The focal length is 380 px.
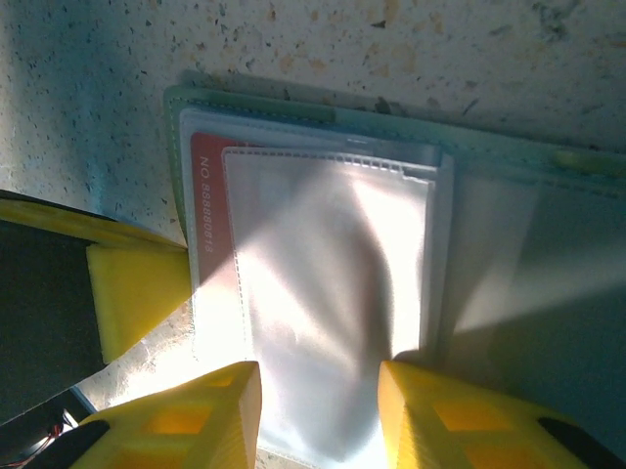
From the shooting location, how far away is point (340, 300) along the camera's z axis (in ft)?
0.30

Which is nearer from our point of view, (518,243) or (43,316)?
(518,243)

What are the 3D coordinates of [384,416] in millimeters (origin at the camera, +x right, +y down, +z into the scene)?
(16, 41, 87)

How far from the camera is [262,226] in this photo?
3.92 inches

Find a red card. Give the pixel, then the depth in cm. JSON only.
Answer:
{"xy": [207, 225], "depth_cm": 11.2}

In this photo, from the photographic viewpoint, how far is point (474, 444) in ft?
0.19

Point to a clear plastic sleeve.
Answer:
(328, 265)

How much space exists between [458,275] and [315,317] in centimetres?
3.9

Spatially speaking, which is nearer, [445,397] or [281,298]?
[445,397]

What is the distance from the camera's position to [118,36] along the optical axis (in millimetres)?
128

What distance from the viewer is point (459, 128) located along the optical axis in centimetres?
7.1

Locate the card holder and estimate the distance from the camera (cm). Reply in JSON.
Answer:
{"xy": [294, 106], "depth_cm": 9.2}

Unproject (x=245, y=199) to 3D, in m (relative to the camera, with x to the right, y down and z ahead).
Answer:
(-0.018, -0.010, 0.100)

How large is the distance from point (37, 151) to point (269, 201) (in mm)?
178

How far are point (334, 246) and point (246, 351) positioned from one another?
5.3 cm

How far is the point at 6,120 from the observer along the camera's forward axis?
8.55 inches

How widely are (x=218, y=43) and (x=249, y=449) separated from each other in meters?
0.10

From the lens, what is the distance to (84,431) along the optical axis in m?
0.06

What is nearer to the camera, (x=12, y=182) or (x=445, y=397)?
(x=445, y=397)

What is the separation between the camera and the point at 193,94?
0.11 m
